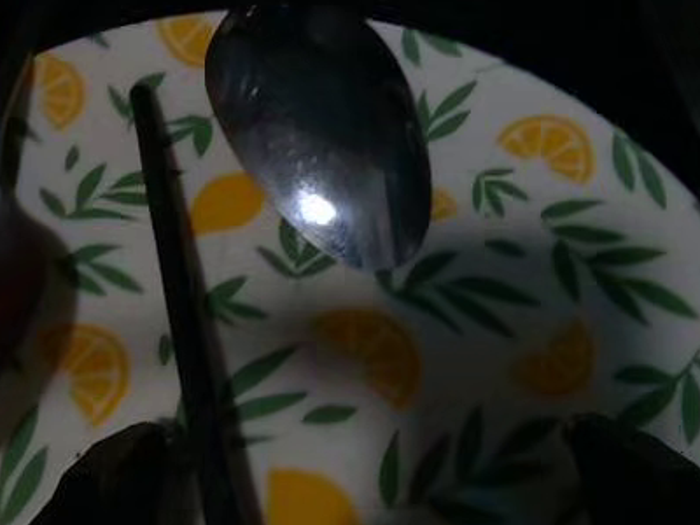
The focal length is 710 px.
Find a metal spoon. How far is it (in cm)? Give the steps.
Pixel: (317, 130)
Edges: (221, 127), (370, 28)
Size in the image = √((370 − 221)² + (127 − 28)²) = 179 px
Physical size ≈ 3.7 cm
Depth = focal length × physical size ÷ size in the image = 710 × 3.7 ÷ 179 = 14.7 cm
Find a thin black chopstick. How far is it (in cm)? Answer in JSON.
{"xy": [214, 475], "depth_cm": 10.2}
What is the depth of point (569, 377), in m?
0.124
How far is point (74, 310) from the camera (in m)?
0.125
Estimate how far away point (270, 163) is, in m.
0.136
